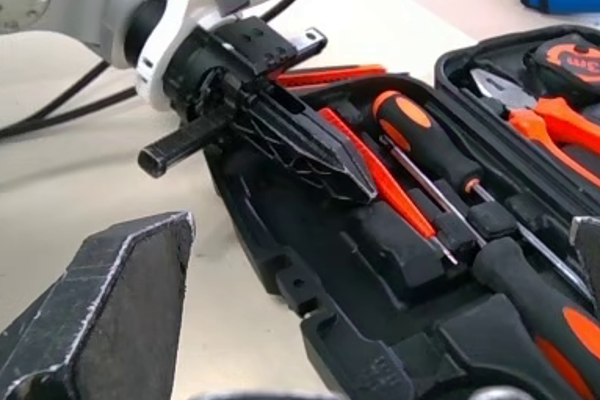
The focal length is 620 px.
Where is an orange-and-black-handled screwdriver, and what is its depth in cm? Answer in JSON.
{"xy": [567, 334], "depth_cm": 22.9}
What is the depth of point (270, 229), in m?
0.277
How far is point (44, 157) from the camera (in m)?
0.327
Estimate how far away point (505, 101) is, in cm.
34.9
